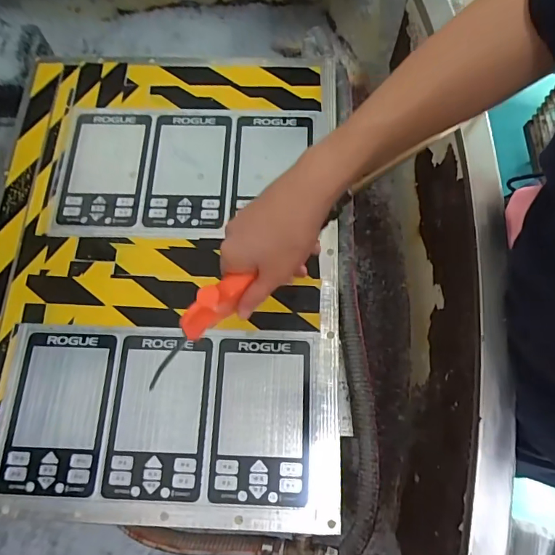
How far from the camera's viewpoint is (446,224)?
0.589m

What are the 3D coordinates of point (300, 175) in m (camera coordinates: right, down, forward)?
(0.018, -0.078, 0.327)

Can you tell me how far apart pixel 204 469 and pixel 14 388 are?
0.864 ft

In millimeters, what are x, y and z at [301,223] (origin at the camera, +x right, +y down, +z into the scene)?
(18, -42, 330)

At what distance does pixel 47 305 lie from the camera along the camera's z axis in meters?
0.571

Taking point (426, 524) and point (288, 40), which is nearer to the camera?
point (426, 524)

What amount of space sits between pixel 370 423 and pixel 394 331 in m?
0.253

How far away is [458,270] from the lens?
53.8cm

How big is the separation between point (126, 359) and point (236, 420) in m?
0.163

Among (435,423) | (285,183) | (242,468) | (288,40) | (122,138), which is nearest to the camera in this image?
(285,183)

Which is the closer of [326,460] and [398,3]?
[326,460]

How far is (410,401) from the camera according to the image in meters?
0.684

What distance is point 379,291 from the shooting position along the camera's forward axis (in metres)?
0.773

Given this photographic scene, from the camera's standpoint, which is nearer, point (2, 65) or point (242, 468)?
point (242, 468)

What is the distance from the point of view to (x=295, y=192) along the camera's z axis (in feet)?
1.078

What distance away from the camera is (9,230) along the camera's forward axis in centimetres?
60.7

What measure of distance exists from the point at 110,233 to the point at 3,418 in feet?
0.881

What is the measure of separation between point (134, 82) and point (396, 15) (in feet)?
1.624

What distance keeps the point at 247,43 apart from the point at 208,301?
0.815 metres

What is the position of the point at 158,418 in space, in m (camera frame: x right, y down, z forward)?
(-0.146, 0.172, 0.524)

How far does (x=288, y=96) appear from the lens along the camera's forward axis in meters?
0.680

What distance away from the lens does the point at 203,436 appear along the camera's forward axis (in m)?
0.516

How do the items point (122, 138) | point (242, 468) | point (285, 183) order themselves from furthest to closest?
1. point (122, 138)
2. point (242, 468)
3. point (285, 183)
